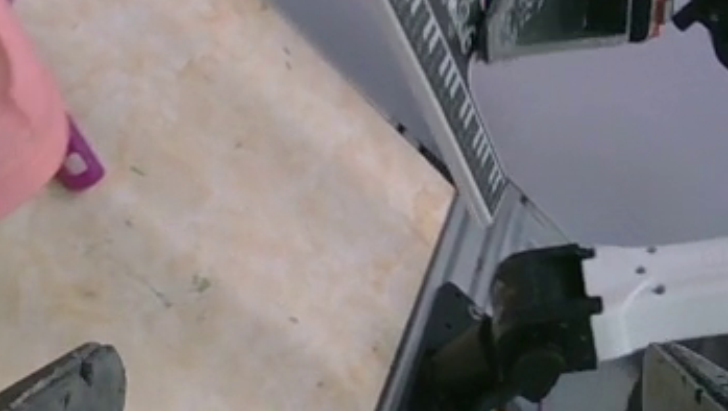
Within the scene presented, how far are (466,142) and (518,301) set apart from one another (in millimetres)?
330

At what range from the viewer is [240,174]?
26.56 inches

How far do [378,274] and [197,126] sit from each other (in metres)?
0.18

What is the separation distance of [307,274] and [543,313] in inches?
7.02

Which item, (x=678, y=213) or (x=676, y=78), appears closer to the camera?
(x=676, y=78)

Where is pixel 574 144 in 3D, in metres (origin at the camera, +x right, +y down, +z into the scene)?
(0.212, -0.060, 0.905)

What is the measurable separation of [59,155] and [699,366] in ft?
1.25

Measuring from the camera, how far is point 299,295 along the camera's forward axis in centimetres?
64.8

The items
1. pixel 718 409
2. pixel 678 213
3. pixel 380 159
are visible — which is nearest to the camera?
pixel 718 409

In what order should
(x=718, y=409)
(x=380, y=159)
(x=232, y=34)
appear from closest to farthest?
(x=718, y=409)
(x=232, y=34)
(x=380, y=159)

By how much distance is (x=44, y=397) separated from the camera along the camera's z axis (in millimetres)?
116

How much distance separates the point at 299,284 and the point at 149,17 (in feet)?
0.78

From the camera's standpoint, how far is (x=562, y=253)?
614 mm

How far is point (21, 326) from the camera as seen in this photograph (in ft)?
1.60

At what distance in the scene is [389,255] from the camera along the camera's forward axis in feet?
2.44

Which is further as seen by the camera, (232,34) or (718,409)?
(232,34)

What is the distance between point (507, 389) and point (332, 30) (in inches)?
16.31

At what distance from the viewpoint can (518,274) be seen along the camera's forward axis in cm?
61.7

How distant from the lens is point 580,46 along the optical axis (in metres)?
0.33

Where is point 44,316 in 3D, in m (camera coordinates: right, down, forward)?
(-0.177, 0.062, 0.500)

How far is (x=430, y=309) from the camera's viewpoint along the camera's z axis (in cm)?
73.3

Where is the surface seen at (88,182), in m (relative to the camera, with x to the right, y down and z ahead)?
(-0.168, -0.013, 0.553)
